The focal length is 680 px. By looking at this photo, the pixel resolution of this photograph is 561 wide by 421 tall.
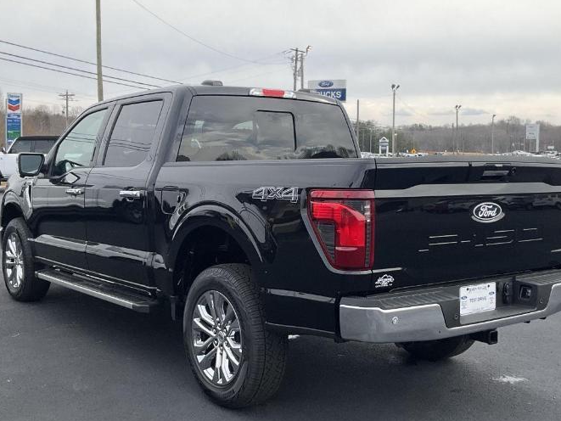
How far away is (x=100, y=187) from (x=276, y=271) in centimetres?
223

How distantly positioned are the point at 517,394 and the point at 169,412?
89.2 inches

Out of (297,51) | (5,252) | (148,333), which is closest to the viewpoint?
(148,333)

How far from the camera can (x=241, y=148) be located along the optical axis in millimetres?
5052

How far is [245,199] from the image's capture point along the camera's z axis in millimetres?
3907

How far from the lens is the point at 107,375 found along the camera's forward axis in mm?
4805

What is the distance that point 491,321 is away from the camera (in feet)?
12.5

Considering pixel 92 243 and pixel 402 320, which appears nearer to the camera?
pixel 402 320

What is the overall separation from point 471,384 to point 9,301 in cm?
483

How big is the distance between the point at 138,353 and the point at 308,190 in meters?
2.53

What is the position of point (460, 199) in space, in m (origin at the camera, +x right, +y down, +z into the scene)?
(1.00, -0.06, 3.77)

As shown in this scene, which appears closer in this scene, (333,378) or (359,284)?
(359,284)

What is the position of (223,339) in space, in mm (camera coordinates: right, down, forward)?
(-346, 785, 4139)

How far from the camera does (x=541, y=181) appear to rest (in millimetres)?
4226

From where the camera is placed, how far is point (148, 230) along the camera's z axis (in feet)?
15.7

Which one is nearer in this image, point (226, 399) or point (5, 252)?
point (226, 399)

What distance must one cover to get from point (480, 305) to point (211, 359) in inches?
65.6

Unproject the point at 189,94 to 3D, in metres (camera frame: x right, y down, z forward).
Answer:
(-0.66, -0.84, 4.94)

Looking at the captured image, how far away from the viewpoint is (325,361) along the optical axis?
5171 mm

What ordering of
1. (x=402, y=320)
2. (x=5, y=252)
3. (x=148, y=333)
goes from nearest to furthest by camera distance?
1. (x=402, y=320)
2. (x=148, y=333)
3. (x=5, y=252)

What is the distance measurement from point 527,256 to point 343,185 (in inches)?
58.9

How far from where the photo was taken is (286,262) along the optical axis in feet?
12.0

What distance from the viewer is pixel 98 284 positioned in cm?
562
